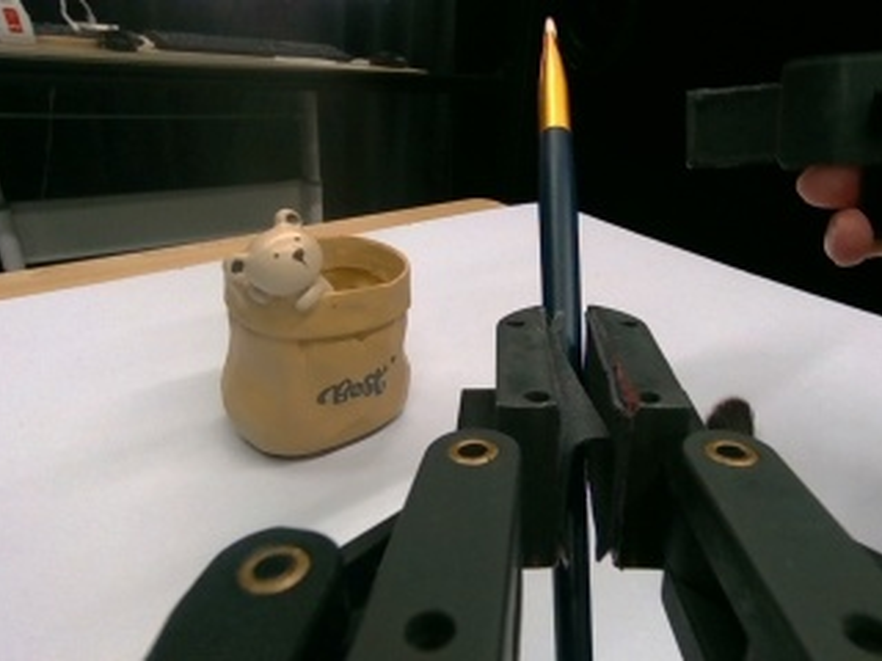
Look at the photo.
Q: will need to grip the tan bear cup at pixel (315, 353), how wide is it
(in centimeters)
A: around 7.2 centimeters
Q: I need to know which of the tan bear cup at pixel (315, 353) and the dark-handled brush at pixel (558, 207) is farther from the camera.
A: the tan bear cup
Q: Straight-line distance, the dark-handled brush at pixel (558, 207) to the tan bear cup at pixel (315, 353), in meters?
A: around 0.166 meters
